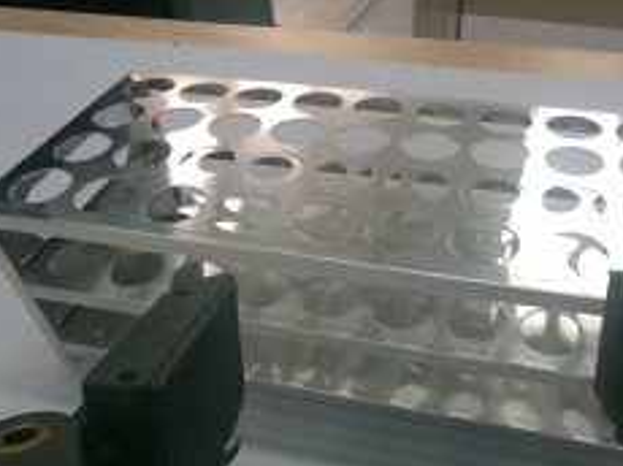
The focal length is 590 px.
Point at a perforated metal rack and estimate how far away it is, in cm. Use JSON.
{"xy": [421, 226], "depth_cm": 16.7}
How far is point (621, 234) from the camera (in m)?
0.163
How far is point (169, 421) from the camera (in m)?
0.071
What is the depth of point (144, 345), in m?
0.078
